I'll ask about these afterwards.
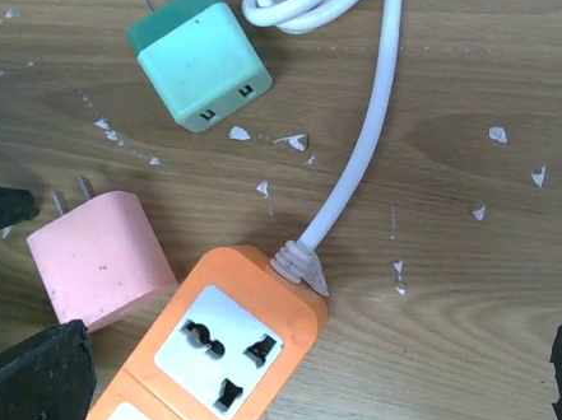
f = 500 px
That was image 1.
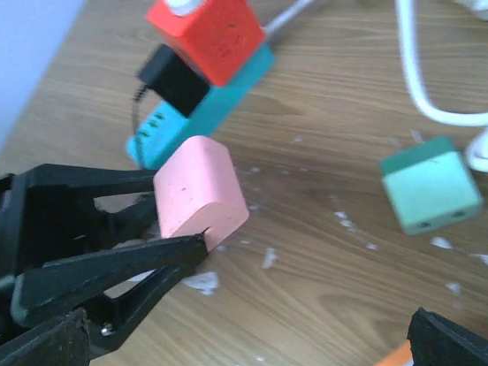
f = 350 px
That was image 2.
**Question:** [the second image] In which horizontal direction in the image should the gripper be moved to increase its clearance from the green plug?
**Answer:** left

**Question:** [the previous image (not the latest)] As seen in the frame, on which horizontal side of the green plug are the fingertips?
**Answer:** right

